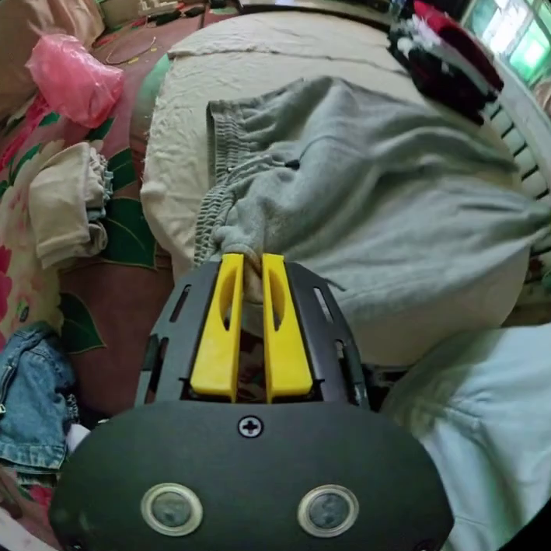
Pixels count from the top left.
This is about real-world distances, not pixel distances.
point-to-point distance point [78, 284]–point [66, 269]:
6.3 centimeters
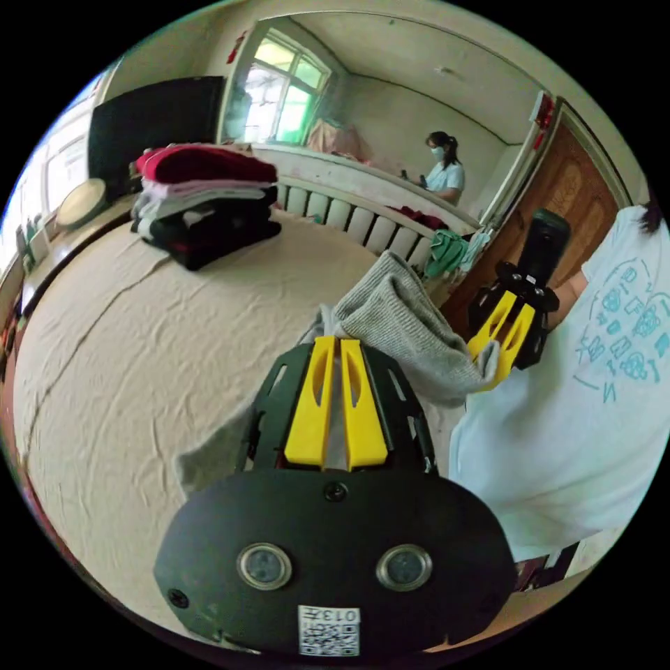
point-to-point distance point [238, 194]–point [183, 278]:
23.1 centimeters
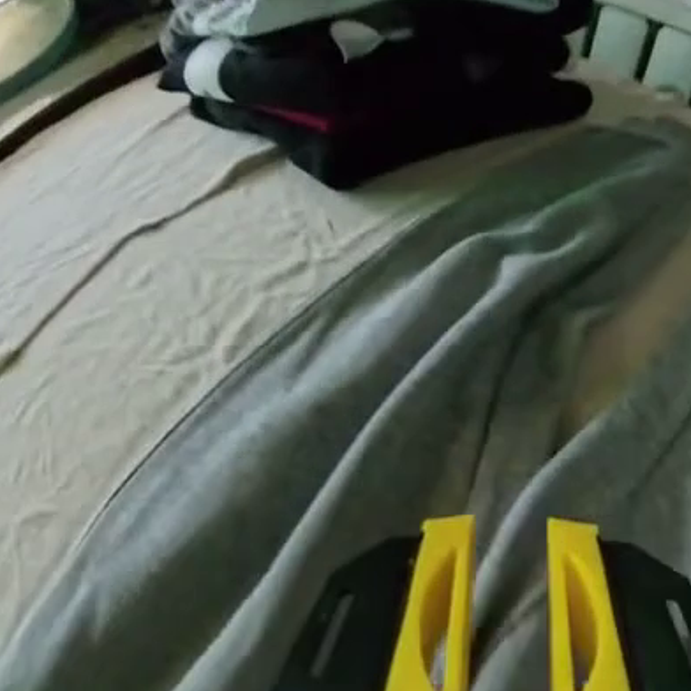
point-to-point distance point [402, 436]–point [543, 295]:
14.3 centimeters
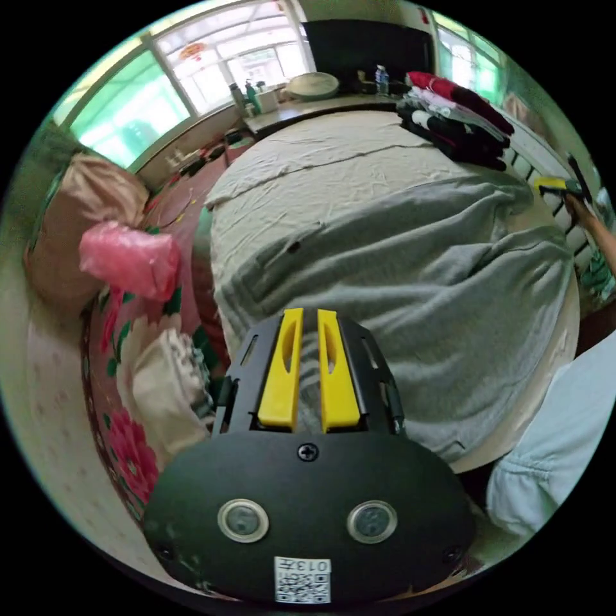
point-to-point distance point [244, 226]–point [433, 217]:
39.1 centimeters
